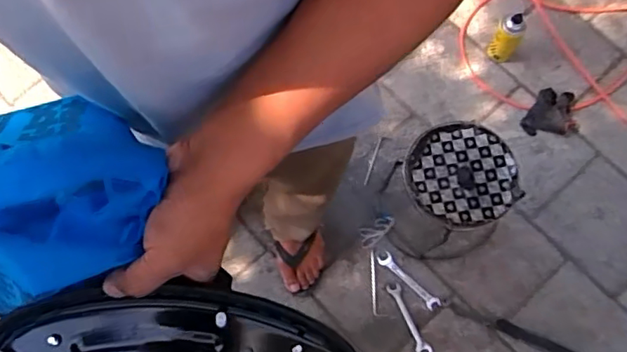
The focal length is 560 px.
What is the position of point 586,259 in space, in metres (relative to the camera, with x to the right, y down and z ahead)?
(0.630, 0.195, 1.321)

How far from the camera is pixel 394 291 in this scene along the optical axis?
1.297 m

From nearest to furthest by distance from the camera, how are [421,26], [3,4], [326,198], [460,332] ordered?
[3,4], [421,26], [326,198], [460,332]

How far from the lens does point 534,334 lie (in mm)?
1271

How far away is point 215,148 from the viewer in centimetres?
38.9

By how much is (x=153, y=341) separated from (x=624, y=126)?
1.326 meters

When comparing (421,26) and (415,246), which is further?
(415,246)

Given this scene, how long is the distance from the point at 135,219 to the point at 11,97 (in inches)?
49.40

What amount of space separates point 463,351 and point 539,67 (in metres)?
0.706

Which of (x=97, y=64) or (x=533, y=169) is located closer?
(x=97, y=64)

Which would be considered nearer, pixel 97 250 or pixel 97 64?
pixel 97 64

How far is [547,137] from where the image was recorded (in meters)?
1.378

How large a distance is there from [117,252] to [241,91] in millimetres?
147

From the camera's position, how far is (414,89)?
4.692 ft

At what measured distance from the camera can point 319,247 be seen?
1.270 metres

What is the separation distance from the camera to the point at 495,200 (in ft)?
3.542

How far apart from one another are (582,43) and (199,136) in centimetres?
136.5

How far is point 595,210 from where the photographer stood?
1.353 metres

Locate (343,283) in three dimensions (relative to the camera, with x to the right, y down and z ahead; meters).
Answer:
(0.069, 0.251, 1.297)

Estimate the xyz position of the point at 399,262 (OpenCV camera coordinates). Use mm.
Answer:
(199, 204, 1314)

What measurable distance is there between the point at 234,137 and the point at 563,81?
123.1 centimetres

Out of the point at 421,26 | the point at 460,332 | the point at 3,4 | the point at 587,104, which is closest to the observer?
the point at 3,4

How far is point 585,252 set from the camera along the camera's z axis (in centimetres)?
132.5
